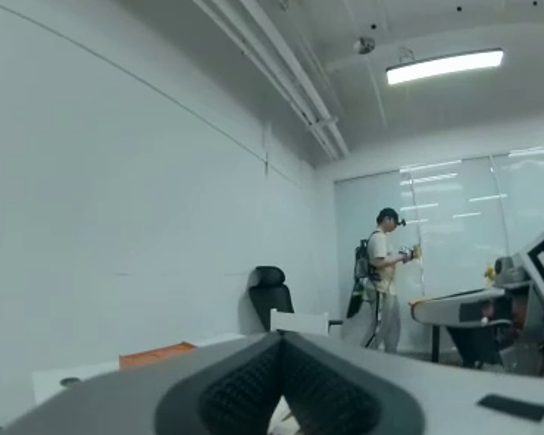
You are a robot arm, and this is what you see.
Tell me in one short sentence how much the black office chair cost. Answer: The photo doesn't show what the chair cost, so I can't tell.
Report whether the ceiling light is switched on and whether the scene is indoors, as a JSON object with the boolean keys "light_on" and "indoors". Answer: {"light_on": true, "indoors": true}
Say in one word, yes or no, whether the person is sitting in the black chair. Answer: No
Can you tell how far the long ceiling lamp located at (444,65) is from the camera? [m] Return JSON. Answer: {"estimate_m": 1.51}
